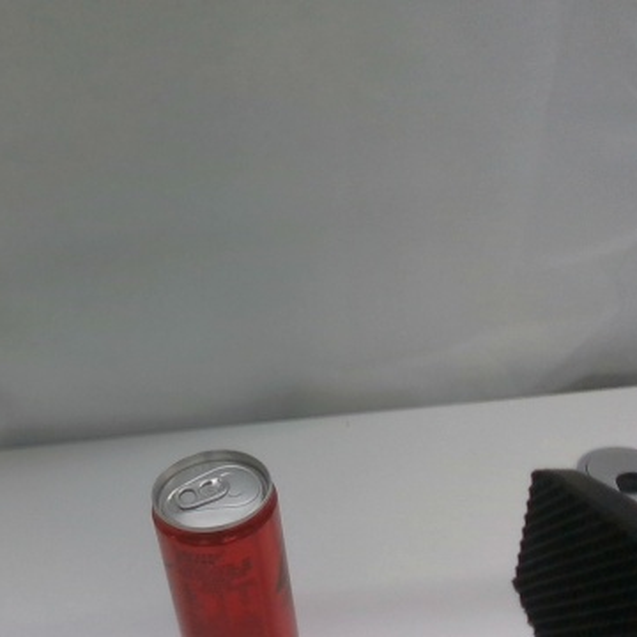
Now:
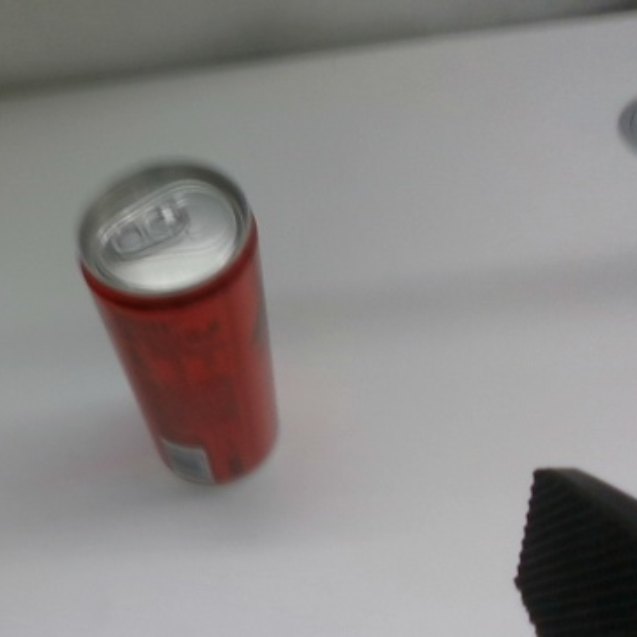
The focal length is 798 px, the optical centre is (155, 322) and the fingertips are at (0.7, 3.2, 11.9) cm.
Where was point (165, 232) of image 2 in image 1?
[212, 492]
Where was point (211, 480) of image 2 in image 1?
out of view
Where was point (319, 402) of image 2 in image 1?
out of view
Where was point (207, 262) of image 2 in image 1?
[241, 511]
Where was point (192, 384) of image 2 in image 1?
[231, 620]
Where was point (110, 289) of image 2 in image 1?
[171, 526]
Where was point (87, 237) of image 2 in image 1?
[158, 494]
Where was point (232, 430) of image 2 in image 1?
out of view
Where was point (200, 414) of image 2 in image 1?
out of view
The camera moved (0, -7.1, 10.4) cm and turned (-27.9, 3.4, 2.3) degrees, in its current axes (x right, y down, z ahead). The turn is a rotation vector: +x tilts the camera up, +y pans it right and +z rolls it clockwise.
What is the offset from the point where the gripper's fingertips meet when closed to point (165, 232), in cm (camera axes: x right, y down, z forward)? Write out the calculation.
Same point in image 1: (212, 492)
Lens distortion: small
With the camera's turn undone = (212, 492) rotated by (27.9, -3.4, -2.3) degrees = (163, 94)
Parallax in y = 94 - 232 = -138 px
Pixels from centre = 94 - 322 = -228 px
Depth = (focal length · move down - pixels from centre · move ahead) / parallax = (798 · (-7.1) - (-228) · 10.4) / (-138) = (-5665.8 - (-2371.2)) / (-138) = -3294.6 / (-138) = 23.9 cm
Right of the camera = (x - centre x) · depth / focal length = (165 - 155) · 23.9 / 798 = 0.3 cm
Down from the camera = (y - centre y) · depth / focal length = (232 - 322) · 23.9 / 798 = -2.7 cm
From the fingertips = (right, down, depth) - fingertips = (0.3, -2.7, 23.9) - (0.7, 3.2, 11.9) = (-0.4, -5.9, 12.0) cm
Between the fingers? no
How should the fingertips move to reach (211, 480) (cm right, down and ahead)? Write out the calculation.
Same point in image 1: out of view, so can't triangulate
Estimated depth ≈ 32.7 cm
Right of the camera = (x - centre x) · depth / focal length = (211 - 155) · 32.7 / 798 = 2.3 cm
Down from the camera = (y - centre y) · depth / focal length = (480 - 322) · 32.7 / 798 = 6.5 cm
From the fingertips = (right, down, depth) - fingertips = (2.3, 6.5, 32.7) - (0.7, 3.2, 11.9) = (1.6, 3.3, 20.8) cm
Between the fingers? no
